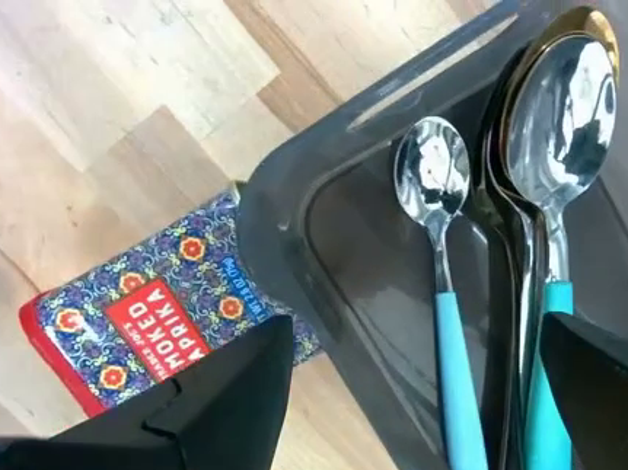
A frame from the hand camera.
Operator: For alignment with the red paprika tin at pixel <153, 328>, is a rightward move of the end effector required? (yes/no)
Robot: No.
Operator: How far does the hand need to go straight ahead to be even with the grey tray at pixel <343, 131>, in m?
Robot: Around 0.102 meters forward.
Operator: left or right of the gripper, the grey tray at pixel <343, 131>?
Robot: Pretty sure it's left.
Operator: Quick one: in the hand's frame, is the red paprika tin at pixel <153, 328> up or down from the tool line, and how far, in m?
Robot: Move the gripper 0.026 meters down.
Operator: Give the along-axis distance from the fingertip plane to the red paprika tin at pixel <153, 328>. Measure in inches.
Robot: Estimated 2.1 inches.
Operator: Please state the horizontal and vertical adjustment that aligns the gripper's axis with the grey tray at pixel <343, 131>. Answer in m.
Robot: It's 0.027 meters left and 0.036 meters up.
